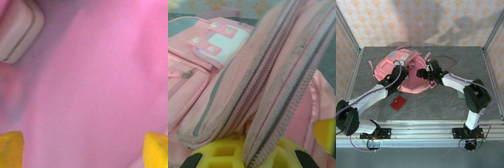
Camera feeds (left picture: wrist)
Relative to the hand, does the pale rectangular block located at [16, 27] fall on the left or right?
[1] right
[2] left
[2]
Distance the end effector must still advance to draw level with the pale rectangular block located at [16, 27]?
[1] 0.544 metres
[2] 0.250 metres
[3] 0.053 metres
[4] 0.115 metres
[4]
